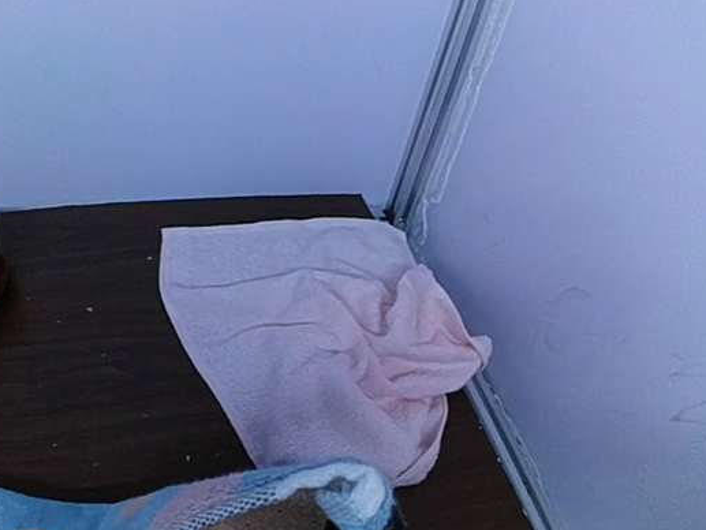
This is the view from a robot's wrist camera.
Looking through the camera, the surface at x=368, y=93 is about 50.1cm away.
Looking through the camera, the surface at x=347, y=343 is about 37.3cm away.
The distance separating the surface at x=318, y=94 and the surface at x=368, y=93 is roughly 5.7cm.
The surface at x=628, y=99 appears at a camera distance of 29.4cm.
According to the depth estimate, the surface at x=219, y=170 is 51.4cm from the camera.
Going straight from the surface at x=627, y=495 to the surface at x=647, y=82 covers 32.3cm.
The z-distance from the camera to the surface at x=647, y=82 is 27.4cm.
